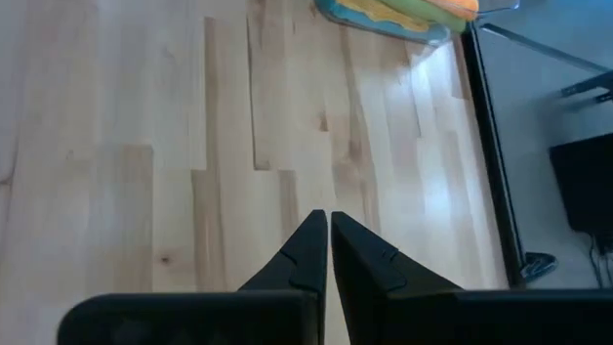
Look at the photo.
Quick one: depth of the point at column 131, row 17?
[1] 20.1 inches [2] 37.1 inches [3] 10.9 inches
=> 3
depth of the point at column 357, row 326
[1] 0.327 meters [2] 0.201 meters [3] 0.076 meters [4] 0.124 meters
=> 3
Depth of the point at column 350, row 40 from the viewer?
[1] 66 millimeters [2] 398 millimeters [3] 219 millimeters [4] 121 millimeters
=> 2
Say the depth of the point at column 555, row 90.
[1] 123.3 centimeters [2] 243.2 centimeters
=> 2
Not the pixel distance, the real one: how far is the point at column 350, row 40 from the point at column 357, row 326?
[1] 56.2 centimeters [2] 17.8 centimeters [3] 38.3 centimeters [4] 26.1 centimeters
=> 3
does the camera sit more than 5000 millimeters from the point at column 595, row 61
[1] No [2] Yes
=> 1
